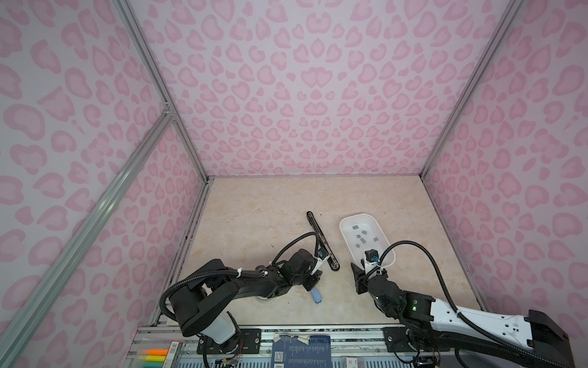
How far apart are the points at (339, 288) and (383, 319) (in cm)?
17.7
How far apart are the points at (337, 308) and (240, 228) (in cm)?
52.4
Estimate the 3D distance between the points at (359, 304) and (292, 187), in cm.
62.1
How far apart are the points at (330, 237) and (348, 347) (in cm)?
40.0
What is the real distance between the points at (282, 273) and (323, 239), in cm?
31.5
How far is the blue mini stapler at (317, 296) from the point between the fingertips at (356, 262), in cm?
18.5
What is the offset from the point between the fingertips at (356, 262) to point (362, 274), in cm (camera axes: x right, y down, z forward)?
-0.1, 1.2, -8.5
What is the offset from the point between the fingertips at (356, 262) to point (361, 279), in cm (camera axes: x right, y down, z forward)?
-0.9, 1.9, -10.7
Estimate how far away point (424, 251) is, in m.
0.625
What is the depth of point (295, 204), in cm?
111.5
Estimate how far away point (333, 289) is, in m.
0.858
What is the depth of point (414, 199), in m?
1.135
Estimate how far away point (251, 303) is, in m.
0.833
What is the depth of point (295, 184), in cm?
120.0
